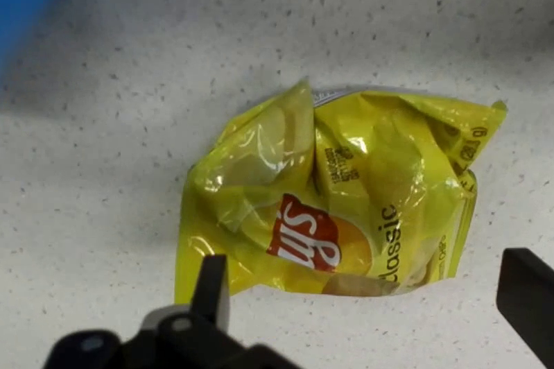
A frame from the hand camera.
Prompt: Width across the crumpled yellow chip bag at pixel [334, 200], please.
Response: 0.095 m

